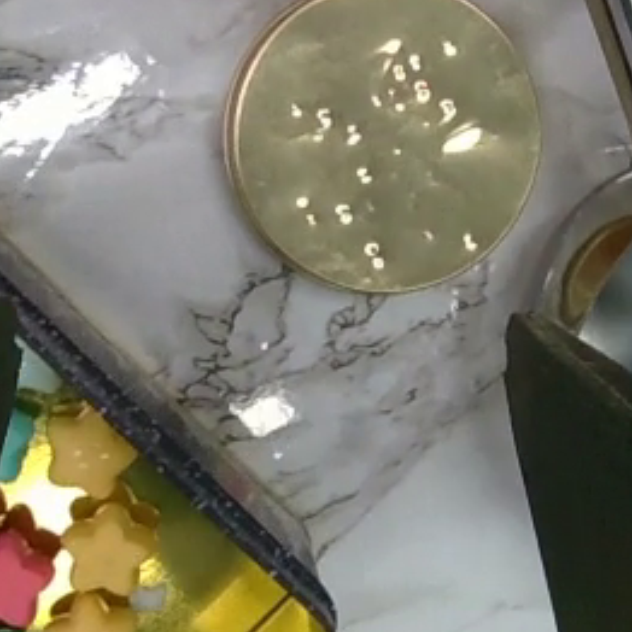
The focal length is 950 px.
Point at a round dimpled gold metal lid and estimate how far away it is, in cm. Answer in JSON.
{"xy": [379, 145], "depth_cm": 24.7}
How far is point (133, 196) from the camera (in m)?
0.250
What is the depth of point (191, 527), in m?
0.246
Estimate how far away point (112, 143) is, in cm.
24.8
